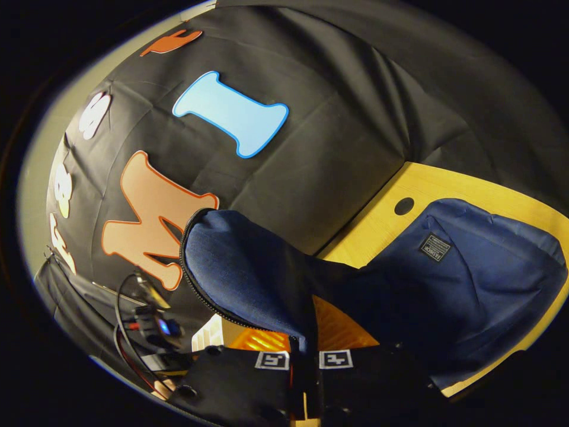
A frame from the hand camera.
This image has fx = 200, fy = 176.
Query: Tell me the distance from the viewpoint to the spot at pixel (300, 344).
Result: ~7.3 centimetres
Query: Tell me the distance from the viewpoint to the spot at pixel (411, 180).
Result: ~43.7 centimetres
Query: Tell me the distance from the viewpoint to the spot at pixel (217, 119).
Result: ~38.7 centimetres
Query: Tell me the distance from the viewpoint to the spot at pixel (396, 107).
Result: ~37.4 centimetres
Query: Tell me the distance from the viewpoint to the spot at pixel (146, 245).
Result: ~43.3 centimetres
